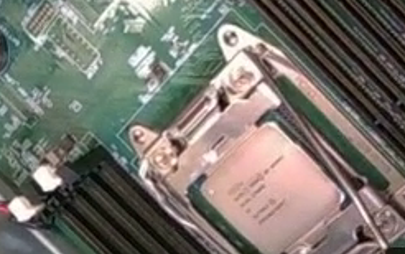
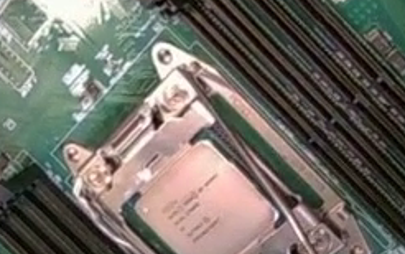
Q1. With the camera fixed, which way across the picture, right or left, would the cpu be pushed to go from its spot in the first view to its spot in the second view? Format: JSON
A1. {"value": "left"}

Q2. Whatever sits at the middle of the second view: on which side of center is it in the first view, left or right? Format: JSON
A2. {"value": "right"}

